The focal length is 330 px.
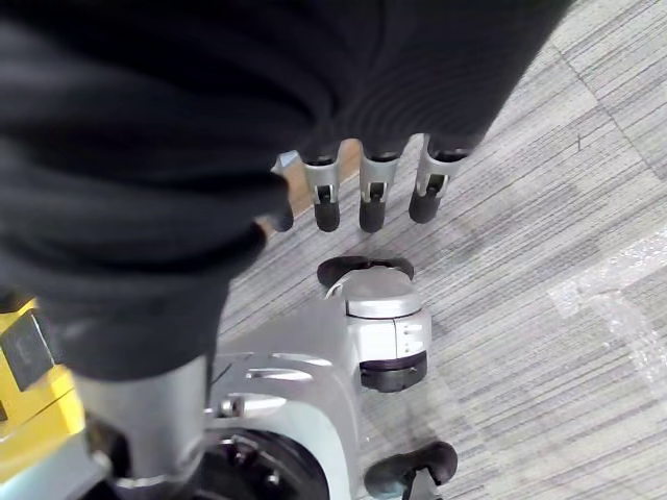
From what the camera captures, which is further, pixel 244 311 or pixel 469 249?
pixel 244 311

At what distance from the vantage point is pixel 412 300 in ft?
1.013

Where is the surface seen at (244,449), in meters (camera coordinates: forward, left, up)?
(0.128, 0.028, -0.071)

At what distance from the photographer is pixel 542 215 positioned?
20.95 inches

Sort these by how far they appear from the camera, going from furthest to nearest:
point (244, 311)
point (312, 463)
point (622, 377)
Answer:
point (244, 311)
point (622, 377)
point (312, 463)

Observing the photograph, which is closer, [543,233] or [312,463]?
[312,463]

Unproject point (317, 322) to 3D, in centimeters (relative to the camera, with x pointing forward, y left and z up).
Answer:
(25.4, 0.0, -4.3)

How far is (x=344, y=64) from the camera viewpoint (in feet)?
0.198

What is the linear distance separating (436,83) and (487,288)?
1.834 ft

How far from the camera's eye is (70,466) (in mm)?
76

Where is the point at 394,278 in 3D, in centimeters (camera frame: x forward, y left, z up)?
(35.5, -8.3, -1.3)

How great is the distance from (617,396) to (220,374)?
630 millimetres

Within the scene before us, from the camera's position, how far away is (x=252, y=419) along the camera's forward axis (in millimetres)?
142

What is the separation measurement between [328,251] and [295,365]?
0.467 meters

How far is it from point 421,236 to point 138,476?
575 mm

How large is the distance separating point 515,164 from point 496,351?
0.312 m

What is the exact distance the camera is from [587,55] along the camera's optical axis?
1.629 feet

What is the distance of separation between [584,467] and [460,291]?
335mm

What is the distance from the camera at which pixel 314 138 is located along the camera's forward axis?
0.087m

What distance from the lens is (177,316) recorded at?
2.31 inches

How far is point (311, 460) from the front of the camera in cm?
14.1

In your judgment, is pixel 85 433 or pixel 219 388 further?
pixel 219 388

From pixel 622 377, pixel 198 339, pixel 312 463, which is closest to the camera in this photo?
pixel 198 339
